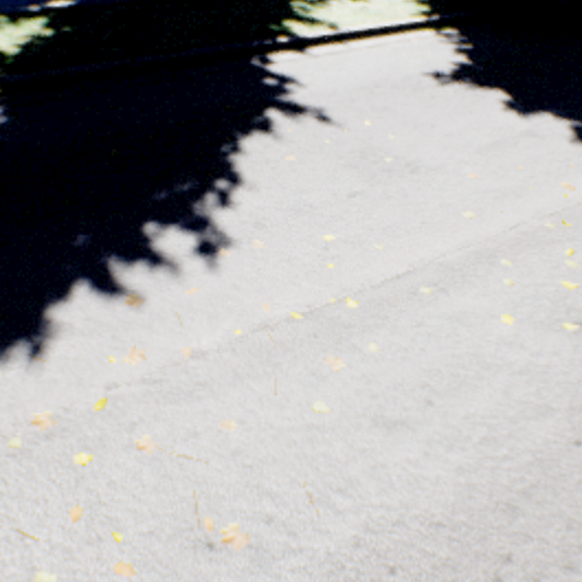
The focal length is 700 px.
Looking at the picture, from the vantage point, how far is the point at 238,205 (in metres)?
5.85

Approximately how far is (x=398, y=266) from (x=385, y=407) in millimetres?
1449

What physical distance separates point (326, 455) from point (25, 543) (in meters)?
1.55

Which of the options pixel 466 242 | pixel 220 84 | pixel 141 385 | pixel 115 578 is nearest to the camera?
pixel 115 578

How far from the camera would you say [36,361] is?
14.1ft

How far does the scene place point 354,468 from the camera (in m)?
3.88

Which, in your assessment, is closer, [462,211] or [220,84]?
[462,211]

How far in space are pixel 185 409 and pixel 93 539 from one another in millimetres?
884

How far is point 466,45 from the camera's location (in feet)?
31.9

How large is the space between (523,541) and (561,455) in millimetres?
658

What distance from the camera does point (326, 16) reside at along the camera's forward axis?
9.83 meters

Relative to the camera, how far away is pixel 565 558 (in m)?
3.58

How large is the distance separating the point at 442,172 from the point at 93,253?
3.36 meters

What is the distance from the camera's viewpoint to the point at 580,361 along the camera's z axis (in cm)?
471

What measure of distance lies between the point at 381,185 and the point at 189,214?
70.5 inches

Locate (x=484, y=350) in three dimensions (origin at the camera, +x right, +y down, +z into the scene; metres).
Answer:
(1.29, 0.38, 4.71)

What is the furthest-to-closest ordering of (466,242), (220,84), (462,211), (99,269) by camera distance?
(220,84), (462,211), (466,242), (99,269)

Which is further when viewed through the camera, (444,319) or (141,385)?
(444,319)

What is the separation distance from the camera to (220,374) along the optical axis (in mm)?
4336

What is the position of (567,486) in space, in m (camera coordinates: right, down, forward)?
(1.52, 1.05, 3.91)

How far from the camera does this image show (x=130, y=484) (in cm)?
369

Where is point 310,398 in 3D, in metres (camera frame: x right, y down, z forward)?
(0.12, 0.62, 4.24)

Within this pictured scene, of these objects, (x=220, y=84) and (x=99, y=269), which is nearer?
(x=99, y=269)
